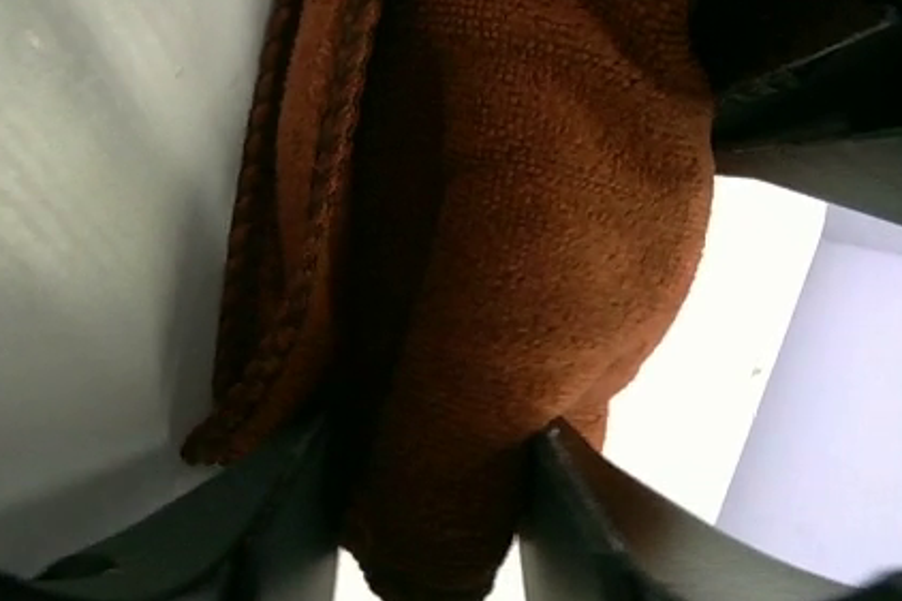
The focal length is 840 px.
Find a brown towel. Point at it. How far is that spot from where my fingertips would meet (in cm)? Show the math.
Where the fingertips would meet: pixel (423, 412), depth ≈ 14.9 cm
Brown towel: pixel (479, 174), depth ≈ 11.3 cm
Ahead = object depth - fingertip depth = 11.3 - 14.9 = -3.6 cm
Right of the fingertips ≈ 0.8 cm
Down from the fingertips ≈ -3.6 cm
Total distance = √(ahead² + right² + down²) = √((-3.6)² + 0.8² + (-3.6)²) = 5.2 cm
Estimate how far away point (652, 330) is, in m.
0.128
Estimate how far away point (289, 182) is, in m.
0.120
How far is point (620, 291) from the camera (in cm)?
11.8
